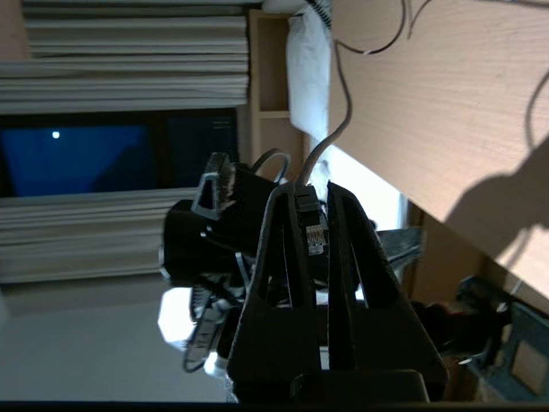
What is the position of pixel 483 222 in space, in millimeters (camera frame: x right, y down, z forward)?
(289, 23, 504)

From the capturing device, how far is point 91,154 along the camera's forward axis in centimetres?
242.9

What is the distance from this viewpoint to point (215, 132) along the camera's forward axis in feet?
8.185

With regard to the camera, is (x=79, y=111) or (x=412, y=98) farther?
(x=79, y=111)

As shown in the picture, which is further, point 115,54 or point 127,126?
point 127,126

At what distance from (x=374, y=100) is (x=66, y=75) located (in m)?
1.962

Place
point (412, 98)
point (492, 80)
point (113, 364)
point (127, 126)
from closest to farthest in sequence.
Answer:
point (492, 80) → point (412, 98) → point (113, 364) → point (127, 126)

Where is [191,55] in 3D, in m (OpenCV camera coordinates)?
(-0.473, -0.862, 2.132)

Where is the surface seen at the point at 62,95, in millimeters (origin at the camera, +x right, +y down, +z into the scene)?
(-1223, -636, 2148)

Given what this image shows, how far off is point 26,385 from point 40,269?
2.420 feet

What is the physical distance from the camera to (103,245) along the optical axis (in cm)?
242.7

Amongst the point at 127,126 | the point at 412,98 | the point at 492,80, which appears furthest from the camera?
the point at 127,126

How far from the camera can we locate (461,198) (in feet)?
1.799

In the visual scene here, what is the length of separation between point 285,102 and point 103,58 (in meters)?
1.055

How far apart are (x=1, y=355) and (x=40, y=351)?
223 millimetres

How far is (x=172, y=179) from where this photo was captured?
2561 mm

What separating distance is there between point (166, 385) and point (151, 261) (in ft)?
2.829

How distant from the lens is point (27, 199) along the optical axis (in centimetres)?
236.0

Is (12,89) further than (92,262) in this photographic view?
No

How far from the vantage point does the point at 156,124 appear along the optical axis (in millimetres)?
2427

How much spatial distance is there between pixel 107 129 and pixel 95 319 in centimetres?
122.3

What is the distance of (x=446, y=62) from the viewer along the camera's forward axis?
560 mm

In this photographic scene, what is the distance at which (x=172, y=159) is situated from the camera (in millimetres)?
2518
